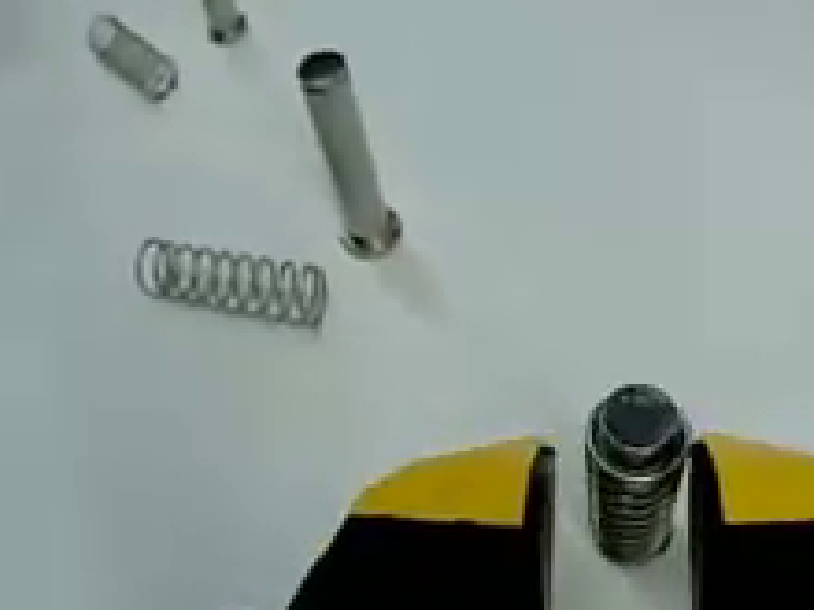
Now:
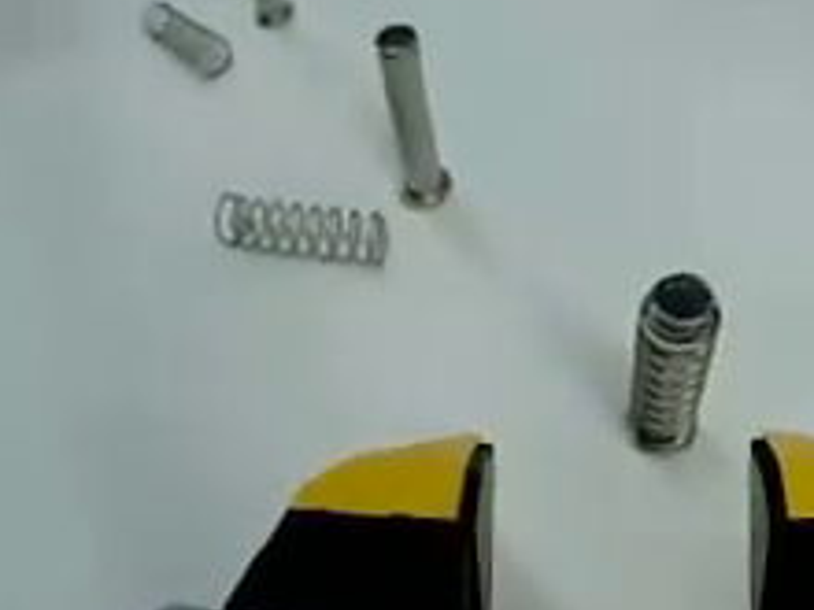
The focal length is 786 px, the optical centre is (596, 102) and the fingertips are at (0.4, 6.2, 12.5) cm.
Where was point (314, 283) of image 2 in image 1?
[245, 341]
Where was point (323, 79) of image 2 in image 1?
[273, 101]
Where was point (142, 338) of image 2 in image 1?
[67, 395]
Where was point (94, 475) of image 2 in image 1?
[22, 540]
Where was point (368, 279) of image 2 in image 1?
[302, 339]
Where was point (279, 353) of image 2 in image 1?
[214, 414]
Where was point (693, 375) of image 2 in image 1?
[657, 494]
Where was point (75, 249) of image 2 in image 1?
[8, 291]
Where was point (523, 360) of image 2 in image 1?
[478, 418]
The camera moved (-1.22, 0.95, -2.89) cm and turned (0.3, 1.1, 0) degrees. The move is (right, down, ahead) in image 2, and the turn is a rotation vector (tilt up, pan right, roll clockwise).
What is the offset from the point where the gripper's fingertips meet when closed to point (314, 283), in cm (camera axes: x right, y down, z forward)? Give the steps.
Same point in image 1: (245, 341)
Lens distortion: too large to triangulate
Depth by eye ≈ 20.6 cm
Right of the camera ≈ -7.9 cm
Down from the camera ≈ 5.1 cm
Offset = (right, down, depth) − fingertips = (-7.9, 5.1, 20.6) − (0.4, 6.2, 12.5) = (-8.3, -1.1, 8.1) cm
Would closing now pinch that exact spot? no
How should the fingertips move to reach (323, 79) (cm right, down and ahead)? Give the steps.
Same point in image 1: (273, 101)
Lens distortion: too large to triangulate
Depth by eye ≈ 27.4 cm
Right of the camera ≈ -9.9 cm
Down from the camera ≈ -0.8 cm
Offset = (right, down, depth) − fingertips = (-9.9, -0.8, 27.4) − (0.4, 6.2, 12.5) = (-10.3, -7.0, 14.9) cm
Would closing now pinch that exact spot? no
